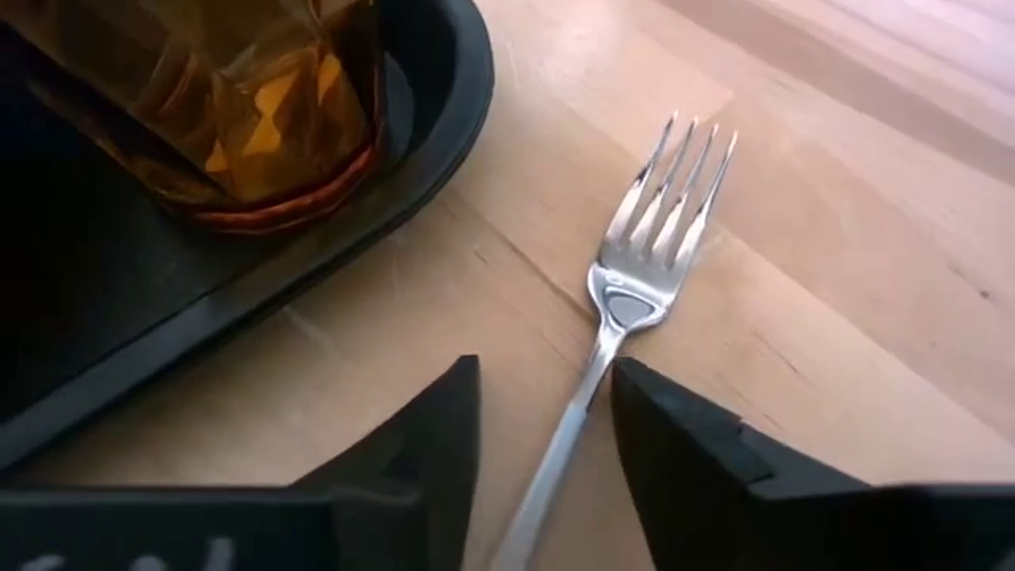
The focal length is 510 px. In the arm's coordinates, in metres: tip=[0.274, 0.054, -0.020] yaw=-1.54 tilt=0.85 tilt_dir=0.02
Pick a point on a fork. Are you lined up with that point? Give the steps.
Fork: pixel (636, 318)
Going straight down, the gripper lands at: (551, 382)
Gap right in the picture ≈ 0.021 m
Gap up in the picture ≈ 0.015 m
Picture right, in the arm's axes = (cos(yaw), sin(yaw)) = (cos(-1.54), sin(-1.54)) = (0.031, -1.000)
Picture up, in the arm's axes = (-sin(yaw), cos(yaw)) = (1.000, 0.031)
Move = gap right × picture right + gap up × picture up = 0.021 × (0.031, -1.000) + 0.015 × (1.000, 0.031) = (0.016, -0.021) m
Target = tip + move = (0.274, 0.054) + (0.016, -0.021) = (0.290, 0.033) m
Length of the move = √(0.016² + (-0.021)²) = 0.026 m
Lined up (within 0.02 m)? 0.026 ≥ 0.02, so no
